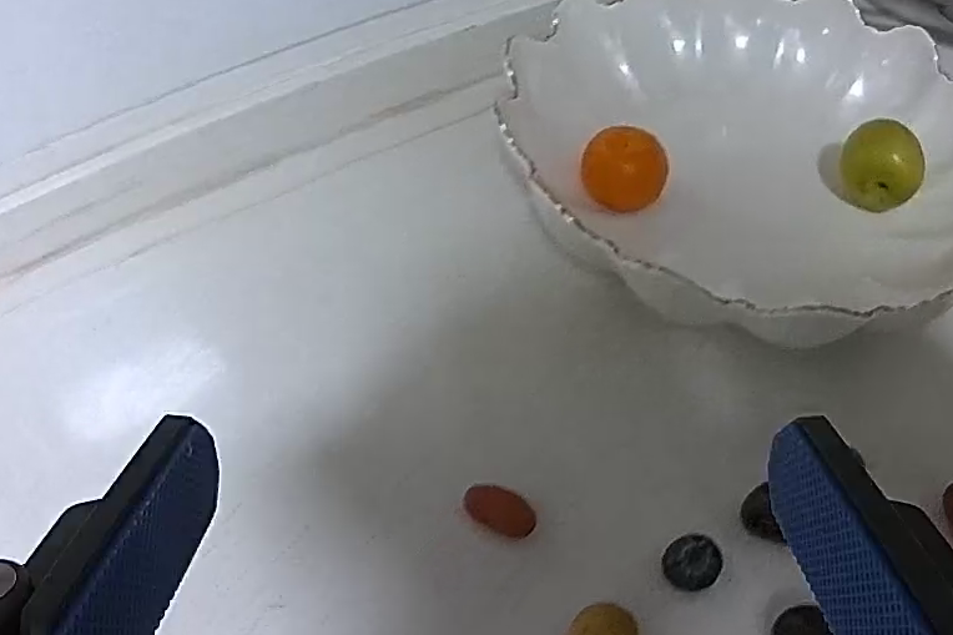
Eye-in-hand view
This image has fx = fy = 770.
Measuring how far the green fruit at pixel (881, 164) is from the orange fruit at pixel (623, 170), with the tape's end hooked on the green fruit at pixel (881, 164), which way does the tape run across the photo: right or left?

left

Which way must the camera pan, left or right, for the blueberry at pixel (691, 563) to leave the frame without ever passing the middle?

left

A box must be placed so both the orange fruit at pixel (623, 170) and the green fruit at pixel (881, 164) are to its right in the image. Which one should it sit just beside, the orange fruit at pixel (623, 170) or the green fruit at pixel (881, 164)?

the orange fruit

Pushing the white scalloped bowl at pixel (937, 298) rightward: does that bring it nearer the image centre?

no

